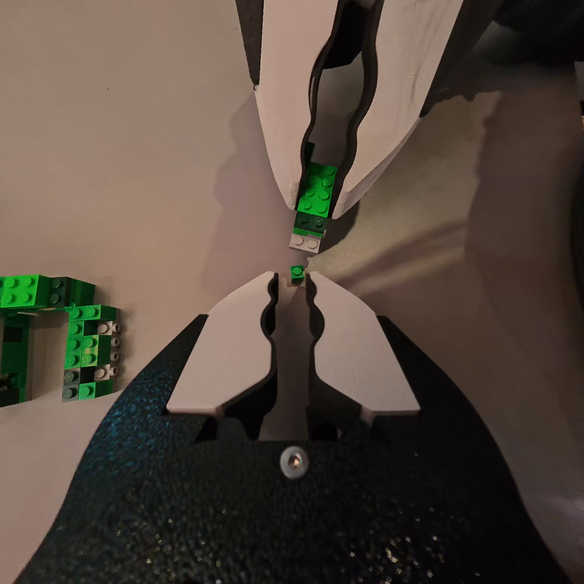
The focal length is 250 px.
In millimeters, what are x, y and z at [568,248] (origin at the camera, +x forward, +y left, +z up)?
(171, -193, 30)

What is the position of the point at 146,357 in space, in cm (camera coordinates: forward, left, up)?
(14.4, 8.6, -3.8)

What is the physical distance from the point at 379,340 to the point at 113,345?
143mm

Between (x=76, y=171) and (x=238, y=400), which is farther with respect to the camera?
(x=76, y=171)

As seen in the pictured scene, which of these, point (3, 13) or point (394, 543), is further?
point (3, 13)

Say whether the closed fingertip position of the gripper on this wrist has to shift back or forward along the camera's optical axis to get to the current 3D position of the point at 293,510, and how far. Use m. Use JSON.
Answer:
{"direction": "back", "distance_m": 0.101}

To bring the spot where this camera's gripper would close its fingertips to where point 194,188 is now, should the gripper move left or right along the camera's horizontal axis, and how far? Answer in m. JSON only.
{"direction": "left", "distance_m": 0.067}

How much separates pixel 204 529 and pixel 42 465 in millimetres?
156

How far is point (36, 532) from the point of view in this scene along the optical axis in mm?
123

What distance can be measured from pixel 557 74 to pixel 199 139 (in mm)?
297

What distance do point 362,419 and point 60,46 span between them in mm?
320

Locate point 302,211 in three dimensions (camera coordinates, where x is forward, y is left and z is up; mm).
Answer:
(127, -6, 42)

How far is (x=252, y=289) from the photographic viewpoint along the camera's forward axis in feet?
0.361

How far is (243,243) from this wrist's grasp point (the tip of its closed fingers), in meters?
0.043

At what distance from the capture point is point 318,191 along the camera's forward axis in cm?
13.1

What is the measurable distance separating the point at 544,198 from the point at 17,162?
37.0 cm

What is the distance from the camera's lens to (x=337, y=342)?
8.3cm

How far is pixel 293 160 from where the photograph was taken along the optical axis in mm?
115

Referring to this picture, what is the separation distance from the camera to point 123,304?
5.89 inches

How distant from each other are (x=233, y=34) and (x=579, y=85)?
0.329 metres

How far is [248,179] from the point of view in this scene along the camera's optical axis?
17.2 centimetres

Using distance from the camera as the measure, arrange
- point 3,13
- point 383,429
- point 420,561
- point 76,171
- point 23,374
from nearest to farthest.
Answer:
point 420,561
point 383,429
point 23,374
point 76,171
point 3,13

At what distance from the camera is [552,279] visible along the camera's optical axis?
6.51 inches

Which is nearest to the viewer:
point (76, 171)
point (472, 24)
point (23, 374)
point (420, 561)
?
point (420, 561)

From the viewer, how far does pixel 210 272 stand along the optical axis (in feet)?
0.513

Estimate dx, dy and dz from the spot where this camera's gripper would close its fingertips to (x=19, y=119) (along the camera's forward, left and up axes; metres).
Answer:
(0.029, 0.192, 0.113)

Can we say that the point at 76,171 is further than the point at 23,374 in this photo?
Yes
